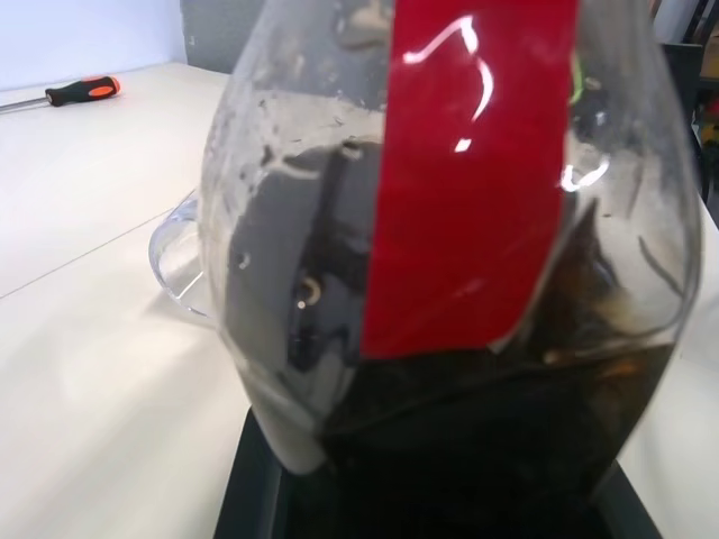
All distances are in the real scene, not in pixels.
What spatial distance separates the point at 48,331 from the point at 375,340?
20.1cm

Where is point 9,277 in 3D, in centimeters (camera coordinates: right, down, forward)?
(-20.0, 0.2, 25.0)

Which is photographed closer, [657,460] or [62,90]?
[657,460]

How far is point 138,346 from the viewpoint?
0.215m

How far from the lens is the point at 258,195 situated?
11.8 cm

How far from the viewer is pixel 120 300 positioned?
24.3 cm

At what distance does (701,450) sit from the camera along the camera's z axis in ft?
0.628

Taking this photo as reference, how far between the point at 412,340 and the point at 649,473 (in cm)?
15.3

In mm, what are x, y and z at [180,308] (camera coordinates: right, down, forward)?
(-98, 19, 243)

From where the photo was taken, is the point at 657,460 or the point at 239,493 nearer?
the point at 239,493

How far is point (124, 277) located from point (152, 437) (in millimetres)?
120

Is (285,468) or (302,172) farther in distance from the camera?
(302,172)

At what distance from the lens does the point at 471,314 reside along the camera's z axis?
0.099 metres

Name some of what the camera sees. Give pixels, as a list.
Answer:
- bottle [449,225]
- dark drink [494,439]

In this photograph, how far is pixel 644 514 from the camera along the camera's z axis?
6.5 cm

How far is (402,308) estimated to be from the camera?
100 mm

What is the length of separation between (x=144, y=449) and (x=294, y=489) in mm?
132

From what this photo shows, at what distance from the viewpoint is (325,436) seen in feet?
0.235
